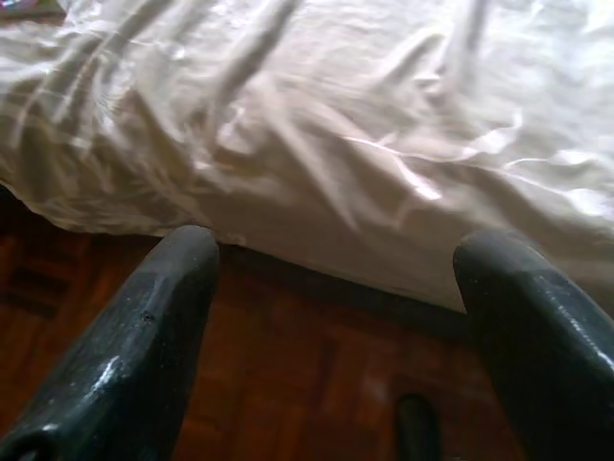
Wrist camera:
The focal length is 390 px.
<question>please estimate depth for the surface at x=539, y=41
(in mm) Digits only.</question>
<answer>350</answer>
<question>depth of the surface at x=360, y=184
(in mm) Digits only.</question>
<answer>326</answer>
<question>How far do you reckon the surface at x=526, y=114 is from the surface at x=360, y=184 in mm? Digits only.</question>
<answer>154</answer>
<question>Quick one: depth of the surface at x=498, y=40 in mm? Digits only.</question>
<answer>351</answer>
